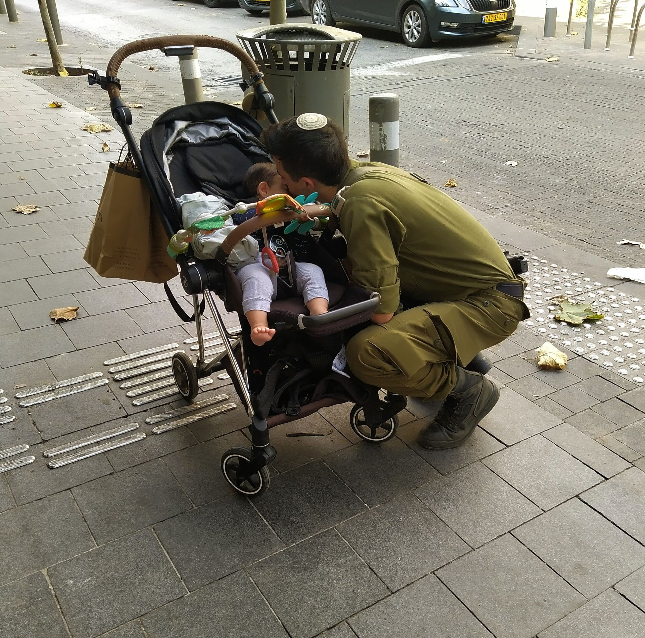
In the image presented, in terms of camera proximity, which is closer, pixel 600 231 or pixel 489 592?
pixel 489 592

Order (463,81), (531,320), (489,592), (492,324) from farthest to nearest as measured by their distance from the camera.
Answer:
(463,81), (531,320), (492,324), (489,592)

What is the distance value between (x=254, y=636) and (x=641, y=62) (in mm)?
12557

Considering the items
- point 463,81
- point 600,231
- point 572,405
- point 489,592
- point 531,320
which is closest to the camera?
point 489,592

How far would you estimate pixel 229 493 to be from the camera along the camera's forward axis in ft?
10.2

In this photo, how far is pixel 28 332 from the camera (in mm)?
4355

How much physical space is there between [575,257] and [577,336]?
1.28 meters

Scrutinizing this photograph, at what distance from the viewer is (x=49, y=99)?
10148mm

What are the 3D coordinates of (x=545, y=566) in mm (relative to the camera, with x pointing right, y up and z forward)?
(862, -958, 2754)

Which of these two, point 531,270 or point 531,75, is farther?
point 531,75

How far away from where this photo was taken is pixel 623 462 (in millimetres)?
3303

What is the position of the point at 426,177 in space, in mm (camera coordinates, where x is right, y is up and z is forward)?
(1067, 1446, 7273)

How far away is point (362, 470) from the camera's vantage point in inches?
129

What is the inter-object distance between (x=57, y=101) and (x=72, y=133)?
198 centimetres

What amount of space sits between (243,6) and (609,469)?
53.9 ft

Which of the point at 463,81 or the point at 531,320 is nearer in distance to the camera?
the point at 531,320

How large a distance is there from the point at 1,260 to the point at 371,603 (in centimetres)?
399

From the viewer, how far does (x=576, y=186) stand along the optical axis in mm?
7023

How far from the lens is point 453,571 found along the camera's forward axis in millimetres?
2725

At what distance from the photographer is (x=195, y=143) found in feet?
11.4

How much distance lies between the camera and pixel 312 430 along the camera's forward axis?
11.6 feet

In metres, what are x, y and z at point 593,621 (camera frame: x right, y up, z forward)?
(0.96, -1.08, 2.53)

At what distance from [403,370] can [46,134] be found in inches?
273
